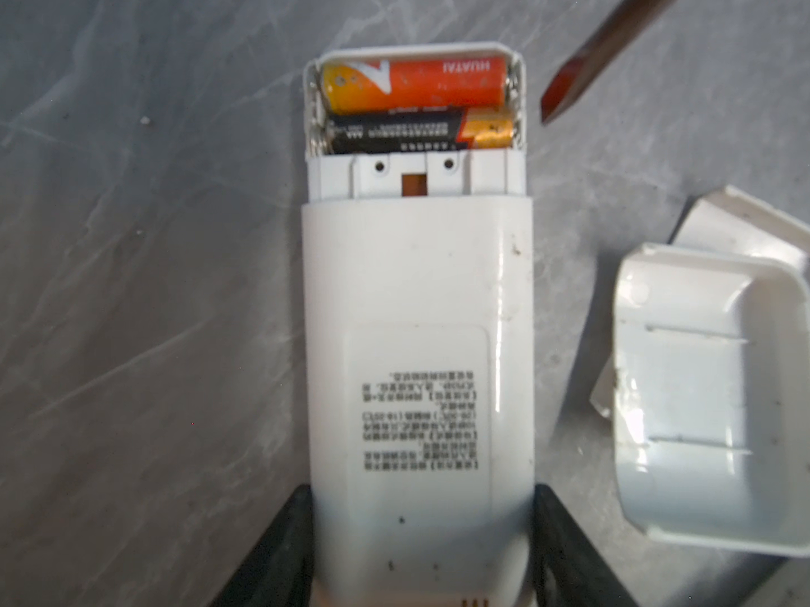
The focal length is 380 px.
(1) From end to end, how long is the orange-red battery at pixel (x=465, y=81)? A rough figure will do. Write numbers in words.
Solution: four centimetres
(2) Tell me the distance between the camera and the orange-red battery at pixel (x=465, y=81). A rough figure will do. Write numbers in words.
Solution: nine centimetres
